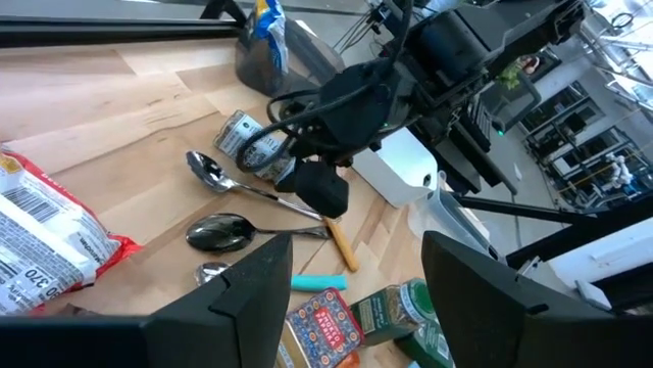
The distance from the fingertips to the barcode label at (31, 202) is 9.6 inches.
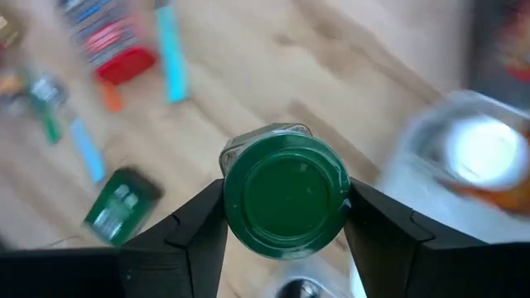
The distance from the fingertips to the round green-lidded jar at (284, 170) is 0.9 inches.
